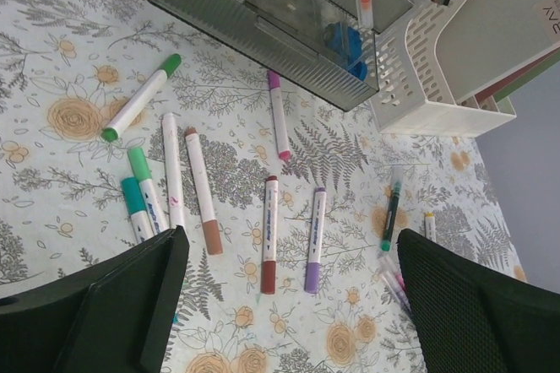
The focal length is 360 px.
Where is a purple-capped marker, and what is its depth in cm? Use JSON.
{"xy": [319, 191], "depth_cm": 42.6}
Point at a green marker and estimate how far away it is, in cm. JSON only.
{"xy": [118, 124], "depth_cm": 30.7}
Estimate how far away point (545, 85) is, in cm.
72.0
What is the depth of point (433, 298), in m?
0.109
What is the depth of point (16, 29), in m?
0.295
